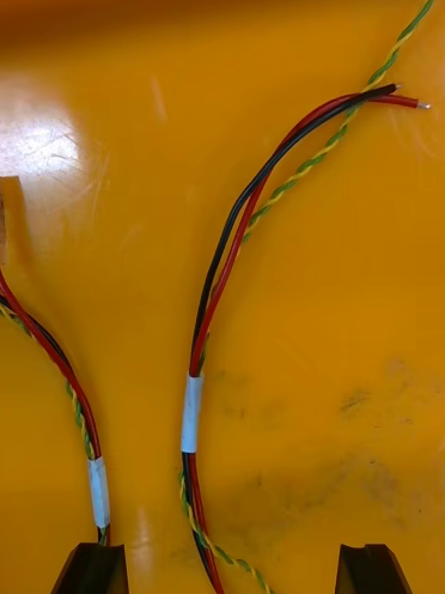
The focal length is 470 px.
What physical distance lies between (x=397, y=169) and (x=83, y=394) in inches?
4.10

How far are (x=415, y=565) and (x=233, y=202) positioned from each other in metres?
0.126

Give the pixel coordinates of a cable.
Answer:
[194,414]

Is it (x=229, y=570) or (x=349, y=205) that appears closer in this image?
(x=349, y=205)

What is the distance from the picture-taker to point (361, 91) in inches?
4.56

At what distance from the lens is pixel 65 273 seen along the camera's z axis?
0.429 feet

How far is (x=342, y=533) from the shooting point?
14.2 cm

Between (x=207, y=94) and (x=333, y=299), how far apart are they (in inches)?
2.41

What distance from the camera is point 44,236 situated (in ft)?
0.424

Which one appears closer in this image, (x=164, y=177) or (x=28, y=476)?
(x=164, y=177)

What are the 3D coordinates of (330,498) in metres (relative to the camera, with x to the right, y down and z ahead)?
(0.033, 0.062, 0.139)

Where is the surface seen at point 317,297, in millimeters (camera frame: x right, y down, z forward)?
(26, 0, 127)

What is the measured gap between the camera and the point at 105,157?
0.406 ft

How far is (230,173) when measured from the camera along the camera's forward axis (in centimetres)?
12.2

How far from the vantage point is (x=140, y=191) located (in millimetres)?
125

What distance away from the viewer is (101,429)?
5.51 inches

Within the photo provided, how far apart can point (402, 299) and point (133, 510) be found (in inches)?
4.06
